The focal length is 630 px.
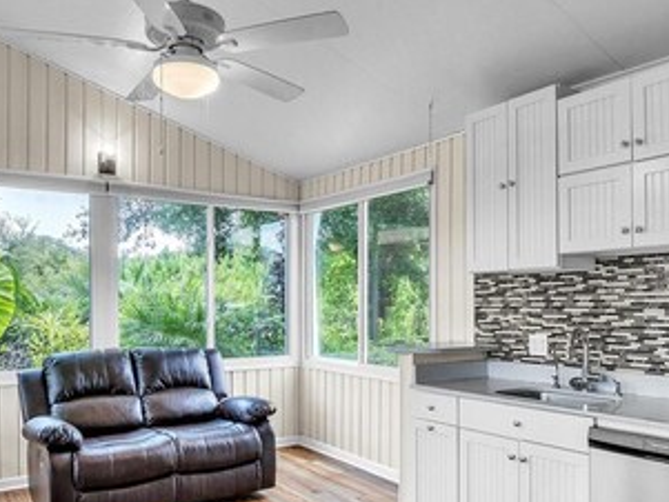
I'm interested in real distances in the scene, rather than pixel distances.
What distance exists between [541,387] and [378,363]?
1.67 m

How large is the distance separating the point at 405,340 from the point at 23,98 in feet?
10.8

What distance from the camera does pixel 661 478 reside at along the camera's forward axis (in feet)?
7.61

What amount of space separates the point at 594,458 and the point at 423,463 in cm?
107

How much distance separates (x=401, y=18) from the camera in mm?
3227

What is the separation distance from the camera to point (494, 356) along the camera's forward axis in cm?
385

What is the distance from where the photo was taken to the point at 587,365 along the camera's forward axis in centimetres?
325

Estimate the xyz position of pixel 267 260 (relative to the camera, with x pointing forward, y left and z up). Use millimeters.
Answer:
(5848, 613, -109)

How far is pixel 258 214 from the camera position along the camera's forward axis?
5.81 metres

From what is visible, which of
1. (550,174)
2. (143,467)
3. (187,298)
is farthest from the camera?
(187,298)

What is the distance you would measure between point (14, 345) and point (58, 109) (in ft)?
5.78

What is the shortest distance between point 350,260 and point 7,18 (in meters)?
2.96

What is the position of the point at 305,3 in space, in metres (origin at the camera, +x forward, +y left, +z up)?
(3.26, 0.14, 1.23)

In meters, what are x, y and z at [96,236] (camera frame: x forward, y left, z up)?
(4.90, 1.83, 0.10)

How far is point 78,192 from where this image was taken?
485 cm

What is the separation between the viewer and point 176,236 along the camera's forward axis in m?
5.36

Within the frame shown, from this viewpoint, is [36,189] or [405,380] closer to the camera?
[405,380]

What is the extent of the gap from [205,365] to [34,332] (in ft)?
4.14

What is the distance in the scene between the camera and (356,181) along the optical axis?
203 inches

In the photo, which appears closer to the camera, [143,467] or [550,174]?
[550,174]

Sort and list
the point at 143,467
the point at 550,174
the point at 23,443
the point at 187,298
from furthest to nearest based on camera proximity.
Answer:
the point at 187,298 > the point at 23,443 > the point at 143,467 > the point at 550,174

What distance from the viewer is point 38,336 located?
4.65m
